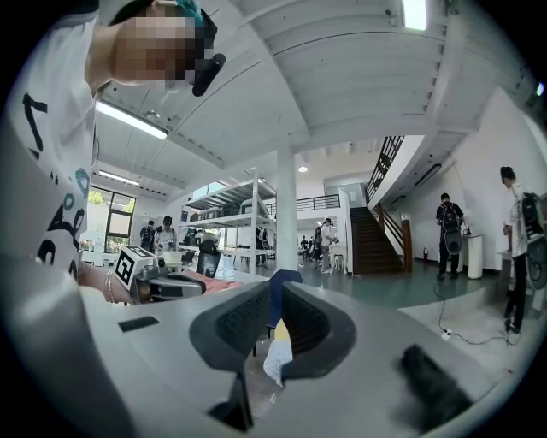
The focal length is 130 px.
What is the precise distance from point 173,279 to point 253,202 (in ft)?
4.064

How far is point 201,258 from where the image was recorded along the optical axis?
1.516 metres

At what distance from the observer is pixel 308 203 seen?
755.2cm

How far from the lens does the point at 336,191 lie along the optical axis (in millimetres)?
7397

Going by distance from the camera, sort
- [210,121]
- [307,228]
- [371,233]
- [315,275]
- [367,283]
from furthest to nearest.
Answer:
[307,228]
[371,233]
[315,275]
[367,283]
[210,121]

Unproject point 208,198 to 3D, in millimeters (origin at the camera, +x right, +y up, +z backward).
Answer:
(-1102, 331, -1978)

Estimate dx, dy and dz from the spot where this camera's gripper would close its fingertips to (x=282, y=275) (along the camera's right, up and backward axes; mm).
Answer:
(81, -591, -1284)

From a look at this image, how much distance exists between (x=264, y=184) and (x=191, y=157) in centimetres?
207.3

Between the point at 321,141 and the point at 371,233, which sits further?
the point at 371,233

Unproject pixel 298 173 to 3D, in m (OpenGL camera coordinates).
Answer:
(1.414, 2.834, -7.692)

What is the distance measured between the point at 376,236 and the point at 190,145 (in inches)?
223.78

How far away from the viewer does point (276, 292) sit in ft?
4.236

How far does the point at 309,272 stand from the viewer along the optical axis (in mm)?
3492

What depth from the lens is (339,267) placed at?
349.0 centimetres

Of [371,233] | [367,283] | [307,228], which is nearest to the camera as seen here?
[367,283]

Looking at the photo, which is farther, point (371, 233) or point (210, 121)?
point (371, 233)

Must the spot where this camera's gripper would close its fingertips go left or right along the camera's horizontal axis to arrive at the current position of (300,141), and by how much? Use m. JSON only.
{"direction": "right", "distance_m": 0.390}

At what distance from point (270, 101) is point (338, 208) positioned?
6376 millimetres

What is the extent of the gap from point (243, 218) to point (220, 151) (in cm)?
177.0

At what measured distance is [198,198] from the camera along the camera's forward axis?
78.80 inches

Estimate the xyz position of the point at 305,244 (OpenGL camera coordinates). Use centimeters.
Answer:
(162.0, -138.2, -689.2)

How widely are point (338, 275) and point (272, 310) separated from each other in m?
2.380

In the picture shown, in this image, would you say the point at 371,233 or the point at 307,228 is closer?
the point at 371,233

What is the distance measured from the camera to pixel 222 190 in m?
1.712

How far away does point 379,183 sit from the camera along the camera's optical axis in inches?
162.74

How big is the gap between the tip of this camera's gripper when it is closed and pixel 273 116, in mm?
2145

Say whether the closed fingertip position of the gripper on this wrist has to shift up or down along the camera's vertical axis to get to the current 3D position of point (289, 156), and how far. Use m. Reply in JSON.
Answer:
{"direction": "up", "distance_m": 1.008}
